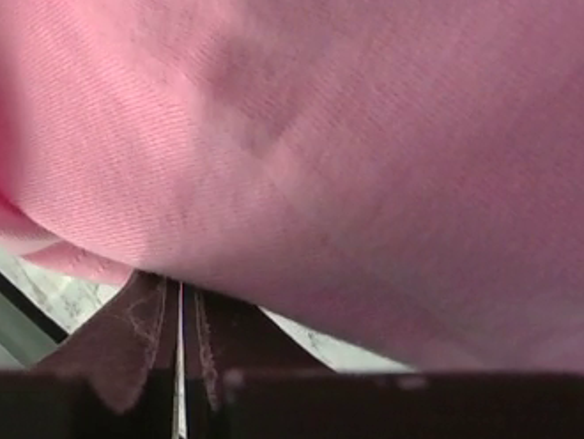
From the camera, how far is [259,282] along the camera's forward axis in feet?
0.353

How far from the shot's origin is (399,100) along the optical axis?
7.8 cm

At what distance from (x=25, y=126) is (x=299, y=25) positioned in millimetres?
63

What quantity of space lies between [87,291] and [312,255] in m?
0.178

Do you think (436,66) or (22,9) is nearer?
(436,66)

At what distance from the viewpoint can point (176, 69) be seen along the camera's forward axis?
0.087m

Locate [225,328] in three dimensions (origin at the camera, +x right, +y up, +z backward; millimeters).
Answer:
(-9, -14, -93)

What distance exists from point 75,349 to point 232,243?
0.094 feet

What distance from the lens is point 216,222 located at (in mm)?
101

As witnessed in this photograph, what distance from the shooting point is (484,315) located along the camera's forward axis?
9.7 cm

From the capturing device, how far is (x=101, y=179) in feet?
0.358

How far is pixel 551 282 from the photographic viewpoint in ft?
0.286

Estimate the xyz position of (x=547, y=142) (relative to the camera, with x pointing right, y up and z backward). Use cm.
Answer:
(2.6, 0.8, -7.6)

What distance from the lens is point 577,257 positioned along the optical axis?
0.083 m

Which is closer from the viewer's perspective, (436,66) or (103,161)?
(436,66)

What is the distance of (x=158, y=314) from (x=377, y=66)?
4.6 cm

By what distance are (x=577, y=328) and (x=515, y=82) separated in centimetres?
3.5

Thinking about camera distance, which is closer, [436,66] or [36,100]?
[436,66]

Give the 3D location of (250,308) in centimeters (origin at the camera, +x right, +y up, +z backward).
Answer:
(-0.6, -1.3, -10.1)

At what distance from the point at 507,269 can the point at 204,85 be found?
43mm

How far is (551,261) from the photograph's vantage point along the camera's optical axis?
0.279 ft
